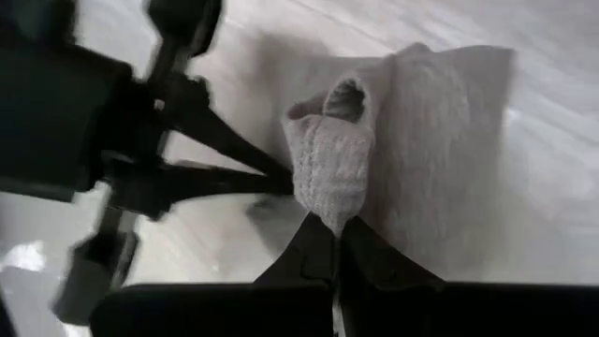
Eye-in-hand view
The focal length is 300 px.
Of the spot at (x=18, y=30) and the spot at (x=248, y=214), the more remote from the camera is the spot at (x=248, y=214).
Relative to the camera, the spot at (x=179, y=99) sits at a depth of 15.7 cm.
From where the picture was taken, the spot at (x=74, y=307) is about 14.0 cm away.
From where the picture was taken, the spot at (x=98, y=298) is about 14.2 cm away.
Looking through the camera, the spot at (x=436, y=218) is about 15.5 cm away.
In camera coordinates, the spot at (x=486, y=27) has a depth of 15.1 cm.
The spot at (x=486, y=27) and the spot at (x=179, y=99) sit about 16.1 cm from each other.
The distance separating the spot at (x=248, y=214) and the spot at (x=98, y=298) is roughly 10.5 cm.
